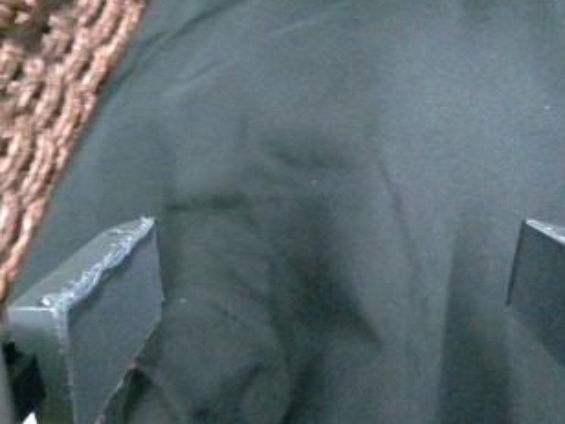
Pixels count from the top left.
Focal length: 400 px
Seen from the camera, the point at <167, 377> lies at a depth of 12.5 centimeters.
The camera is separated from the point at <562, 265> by 7.5 centimeters.
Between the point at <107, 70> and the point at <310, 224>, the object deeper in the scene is the point at <107, 70>.
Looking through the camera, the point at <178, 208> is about 13.9 centimeters away.
